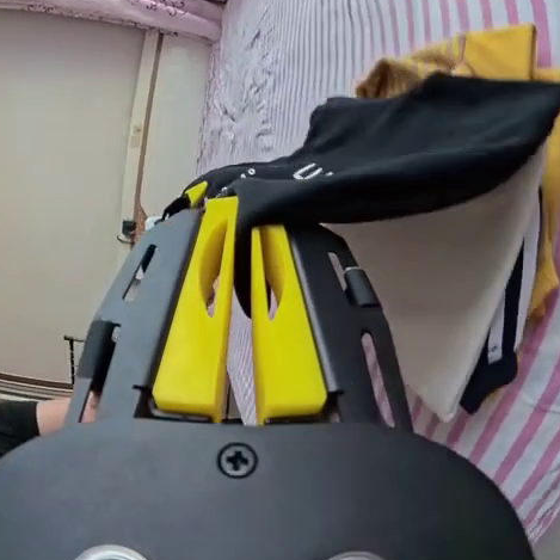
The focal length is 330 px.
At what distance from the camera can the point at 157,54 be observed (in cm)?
198.7

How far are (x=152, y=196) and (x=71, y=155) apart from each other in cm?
69.5

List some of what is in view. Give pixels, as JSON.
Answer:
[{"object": "black t-shirt", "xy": [416, 151]}]

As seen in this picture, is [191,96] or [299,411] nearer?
[299,411]

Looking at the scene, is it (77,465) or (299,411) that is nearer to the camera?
(77,465)

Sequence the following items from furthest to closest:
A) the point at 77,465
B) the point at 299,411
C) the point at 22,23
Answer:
the point at 22,23
the point at 299,411
the point at 77,465

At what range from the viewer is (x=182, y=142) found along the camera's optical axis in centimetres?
229.6

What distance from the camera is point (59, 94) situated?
182.1 cm

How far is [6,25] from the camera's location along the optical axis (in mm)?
1428

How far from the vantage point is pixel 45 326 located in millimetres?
2266

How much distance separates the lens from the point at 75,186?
81.86 inches

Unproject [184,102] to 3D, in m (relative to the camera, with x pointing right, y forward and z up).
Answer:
(-0.717, 2.204, 1.330)

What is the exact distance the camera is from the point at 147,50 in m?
1.945

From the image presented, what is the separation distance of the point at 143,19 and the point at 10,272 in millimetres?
2153

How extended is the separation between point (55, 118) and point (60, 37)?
2.126ft

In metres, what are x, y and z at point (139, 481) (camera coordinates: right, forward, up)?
(-0.021, 0.047, -0.034)

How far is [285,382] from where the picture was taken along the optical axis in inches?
2.76

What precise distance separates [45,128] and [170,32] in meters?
1.191
